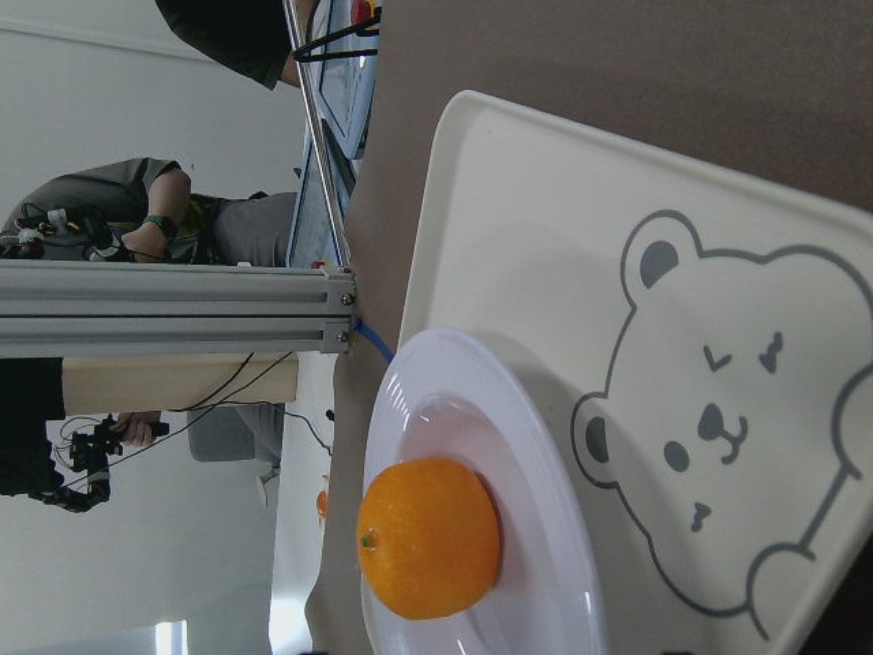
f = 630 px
<question>Would the robot find the orange at <428, 526> narrow enough for its fingers, which open to 50 mm? Reply YES or NO.</question>
<answer>NO</answer>
<question>In image coordinates, must the orange at <428, 526> move up or down to reach the round plate at <450, 401>?</question>
<answer>Up</answer>
